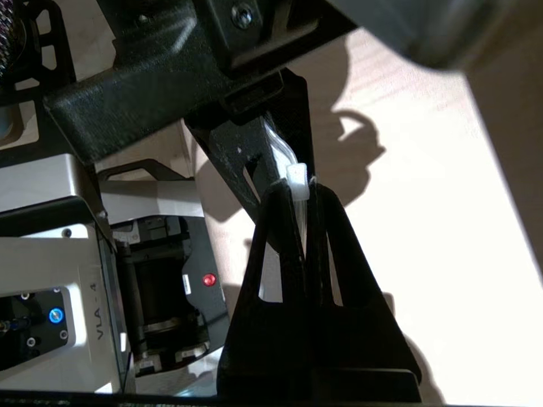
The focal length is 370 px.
**Question:** Depth to the point at (x=250, y=142), please. In cm, please.
**Answer:** 16.0

**Question:** Depth to the point at (x=219, y=315), please. In cm, please.
**Answer:** 76.4

**Question:** Depth to the point at (x=406, y=321), please. In cm, please.
**Answer:** 23.8

**Question:** Depth to the point at (x=528, y=314), please. In cm, please.
**Answer:** 23.1

**Question:** Depth to the point at (x=440, y=185), please. In cm, please.
**Answer:** 25.3

**Question:** Depth to the point at (x=224, y=252), please. In cm, please.
**Answer:** 26.4

**Question:** Range to the point at (x=370, y=77) in cm?
**Answer:** 27.5

**Question:** How far apart, point to point, are the point at (x=528, y=314) and the point at (x=224, y=252) in cm?
**Answer:** 20.3

